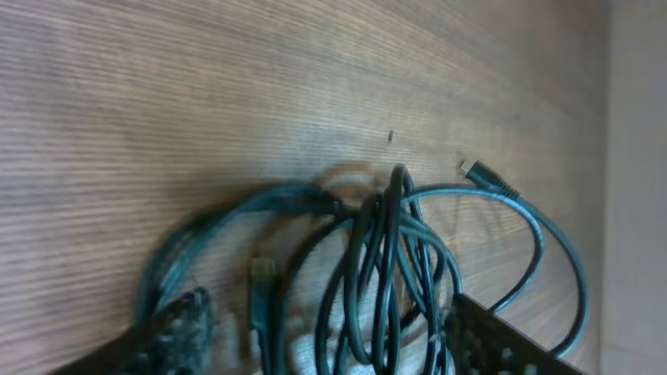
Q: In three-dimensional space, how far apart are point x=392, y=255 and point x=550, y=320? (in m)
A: 0.388 m or so.
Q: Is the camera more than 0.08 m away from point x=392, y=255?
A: yes
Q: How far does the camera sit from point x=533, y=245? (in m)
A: Its depth is about 0.361 m.
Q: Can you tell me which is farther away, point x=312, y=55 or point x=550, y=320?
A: point x=550, y=320
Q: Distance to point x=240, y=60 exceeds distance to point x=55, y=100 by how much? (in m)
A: Around 0.037 m, I think.
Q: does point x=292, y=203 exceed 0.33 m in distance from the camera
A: no
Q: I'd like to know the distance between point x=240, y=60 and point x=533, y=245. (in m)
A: Estimated: 0.357 m.
